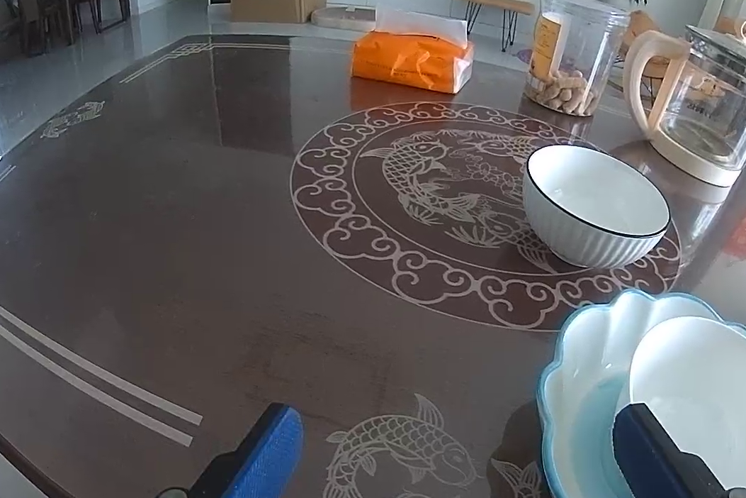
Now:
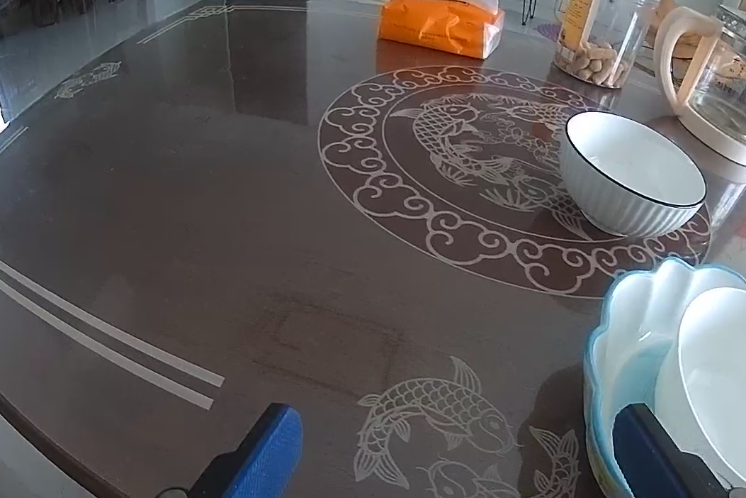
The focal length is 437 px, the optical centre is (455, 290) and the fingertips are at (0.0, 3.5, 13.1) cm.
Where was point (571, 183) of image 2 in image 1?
[533, 219]
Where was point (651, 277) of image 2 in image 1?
[608, 311]
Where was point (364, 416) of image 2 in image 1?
[332, 452]
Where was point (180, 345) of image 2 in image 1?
[161, 386]
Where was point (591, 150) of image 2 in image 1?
[552, 186]
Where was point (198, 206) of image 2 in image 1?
[178, 251]
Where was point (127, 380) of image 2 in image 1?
[113, 418]
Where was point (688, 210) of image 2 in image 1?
[650, 239]
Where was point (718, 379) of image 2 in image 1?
[681, 406]
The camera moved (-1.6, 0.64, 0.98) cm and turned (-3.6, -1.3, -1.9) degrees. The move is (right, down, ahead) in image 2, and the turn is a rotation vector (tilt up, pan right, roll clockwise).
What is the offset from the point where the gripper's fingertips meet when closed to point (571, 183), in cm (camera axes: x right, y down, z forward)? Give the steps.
Same point in image 1: (533, 219)
Lens distortion: too large to triangulate
Depth by eye ≈ 28.4 cm
Right of the camera ≈ 7.9 cm
Down from the camera ≈ -7.2 cm
Offset = (right, down, depth) - fingertips = (7.9, -7.2, 28.4) - (0.0, 3.5, 13.1) = (7.9, -10.7, 15.3) cm
Between the fingers? no
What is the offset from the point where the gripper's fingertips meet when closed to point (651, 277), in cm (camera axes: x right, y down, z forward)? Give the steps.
Same point in image 1: (608, 311)
Lens distortion: too large to triangulate
Depth by eye ≈ 21.6 cm
Right of the camera ≈ 10.4 cm
Down from the camera ≈ -0.7 cm
Offset = (right, down, depth) - fingertips = (10.4, -0.7, 21.6) - (0.0, 3.5, 13.1) = (10.4, -4.2, 8.5) cm
Between the fingers? no
